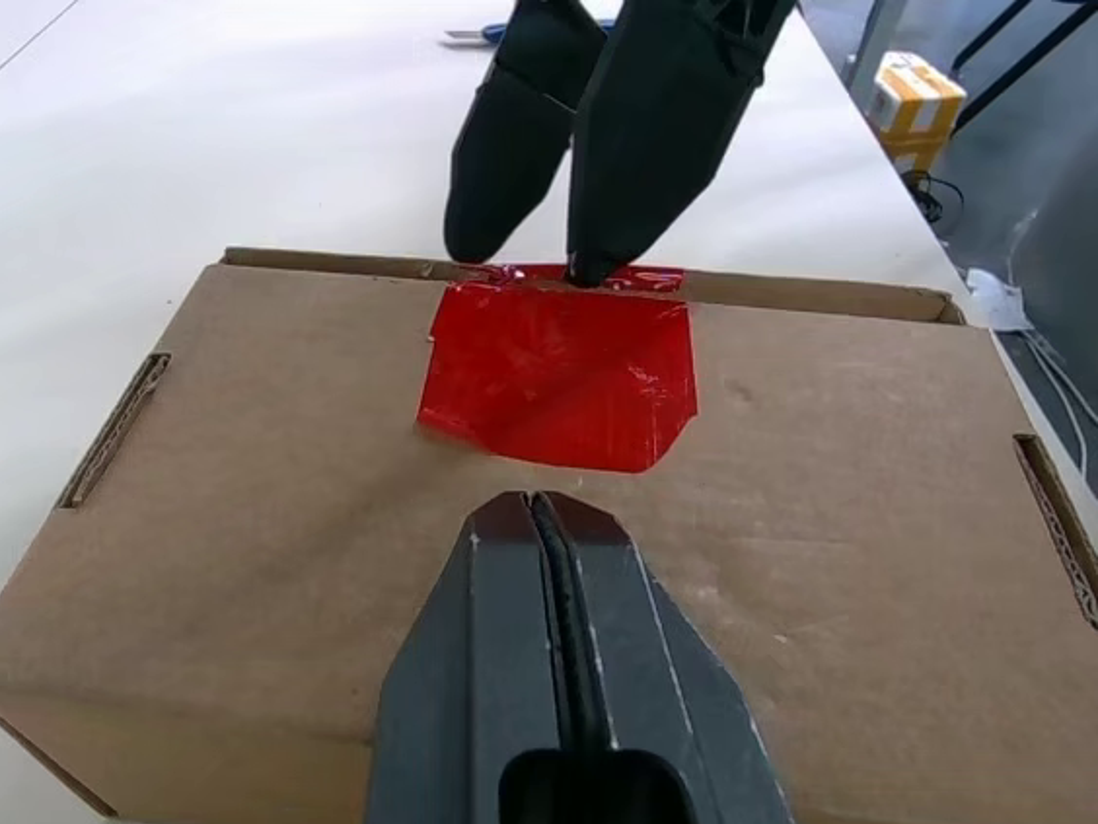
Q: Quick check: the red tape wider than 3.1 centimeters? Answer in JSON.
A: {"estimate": true}
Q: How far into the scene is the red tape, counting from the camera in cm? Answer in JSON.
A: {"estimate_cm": 12.6}
